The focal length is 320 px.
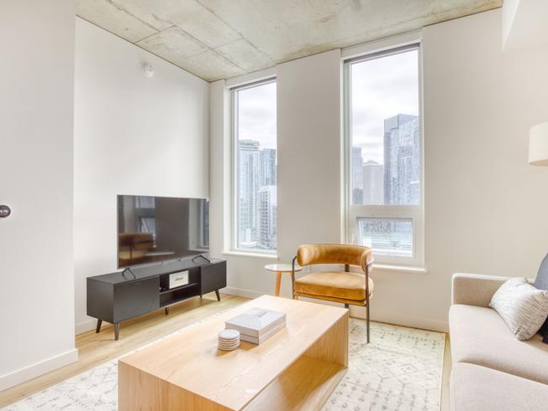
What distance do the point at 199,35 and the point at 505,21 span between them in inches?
105

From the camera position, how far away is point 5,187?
2024mm

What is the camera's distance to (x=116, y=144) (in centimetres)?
318

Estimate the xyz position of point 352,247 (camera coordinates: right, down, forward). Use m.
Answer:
(0.78, 0.42, 3.21)

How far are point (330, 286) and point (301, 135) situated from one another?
177 centimetres

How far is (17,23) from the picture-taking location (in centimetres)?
209

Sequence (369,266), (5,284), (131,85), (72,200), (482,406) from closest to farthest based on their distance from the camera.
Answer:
(482,406), (5,284), (72,200), (369,266), (131,85)

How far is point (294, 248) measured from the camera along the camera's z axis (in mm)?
3723

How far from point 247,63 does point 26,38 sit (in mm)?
2232

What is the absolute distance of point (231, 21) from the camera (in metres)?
2.97

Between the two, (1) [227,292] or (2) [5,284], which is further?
(1) [227,292]

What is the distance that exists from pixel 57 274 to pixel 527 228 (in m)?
3.65

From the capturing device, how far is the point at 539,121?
263 cm

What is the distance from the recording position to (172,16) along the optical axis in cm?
287

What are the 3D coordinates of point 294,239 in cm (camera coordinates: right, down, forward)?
(23, 40, 372)

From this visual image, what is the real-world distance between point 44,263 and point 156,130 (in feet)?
6.17

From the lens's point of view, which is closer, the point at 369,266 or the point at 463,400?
the point at 463,400

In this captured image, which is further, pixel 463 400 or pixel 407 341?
pixel 407 341

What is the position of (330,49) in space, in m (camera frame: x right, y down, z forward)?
(0.60, -1.68, 3.48)

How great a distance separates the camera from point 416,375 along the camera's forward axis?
7.10 feet

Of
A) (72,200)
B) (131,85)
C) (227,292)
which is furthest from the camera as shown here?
(227,292)

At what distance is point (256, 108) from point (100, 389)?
3419 millimetres

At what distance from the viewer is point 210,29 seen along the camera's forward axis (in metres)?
3.10
